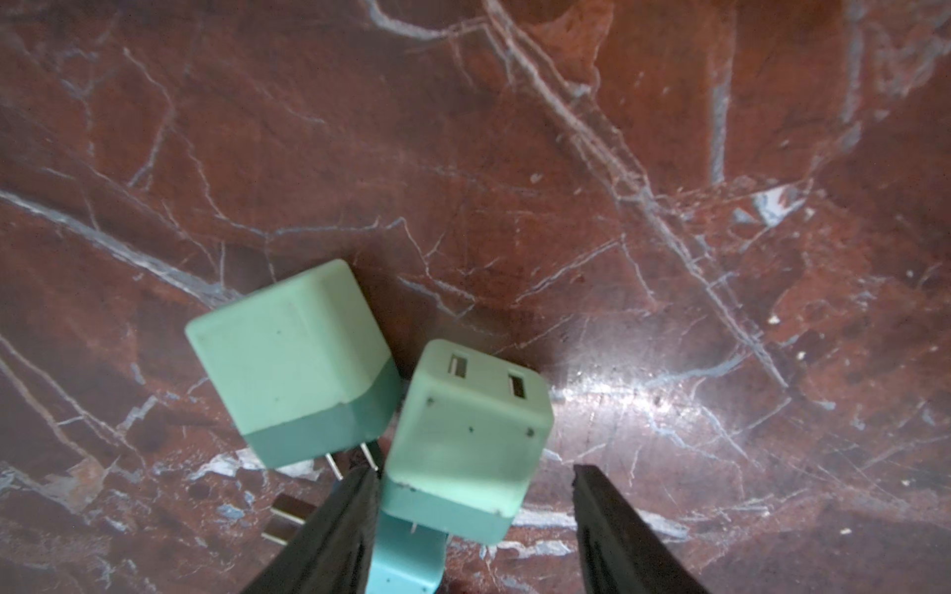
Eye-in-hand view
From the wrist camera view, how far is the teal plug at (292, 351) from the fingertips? About 60 mm.
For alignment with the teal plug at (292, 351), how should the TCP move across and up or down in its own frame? Left: 45 mm / up: 38 mm.
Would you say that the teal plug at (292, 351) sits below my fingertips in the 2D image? No.
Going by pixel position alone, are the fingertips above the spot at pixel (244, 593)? Yes.
